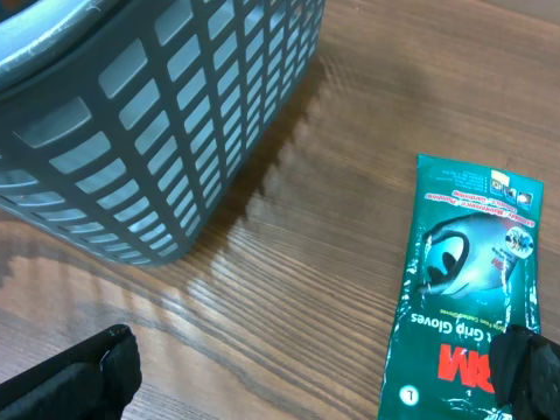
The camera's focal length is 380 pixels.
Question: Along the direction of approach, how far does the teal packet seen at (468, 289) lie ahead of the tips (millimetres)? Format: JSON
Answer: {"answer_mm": 215}

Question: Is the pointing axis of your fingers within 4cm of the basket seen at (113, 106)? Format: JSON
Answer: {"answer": false}

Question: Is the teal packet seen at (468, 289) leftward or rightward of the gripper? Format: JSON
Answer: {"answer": "right"}

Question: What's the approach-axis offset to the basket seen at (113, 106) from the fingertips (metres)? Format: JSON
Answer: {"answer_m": 0.097}

